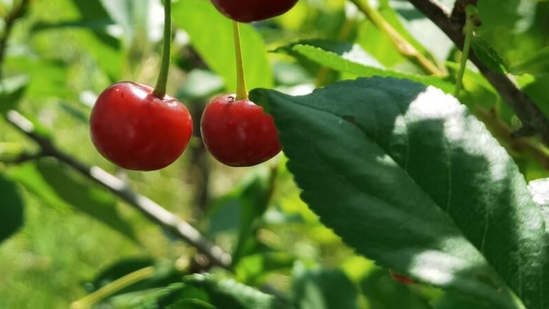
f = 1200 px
Of the dark green leaf at (353, 61) and the blurred branch at (124, 193), nearest the camera position is the dark green leaf.
As far as I can tell, pixel (471, 231) is 20.5 centimetres from the camera.
As far as I can tell, pixel (217, 46) is 33.7 centimetres from the camera.
Pixel (364, 139) appears at a camera distance of 20.8 centimetres.
Seen from the camera, pixel (399, 166) lies at a depth of 20.7 centimetres.
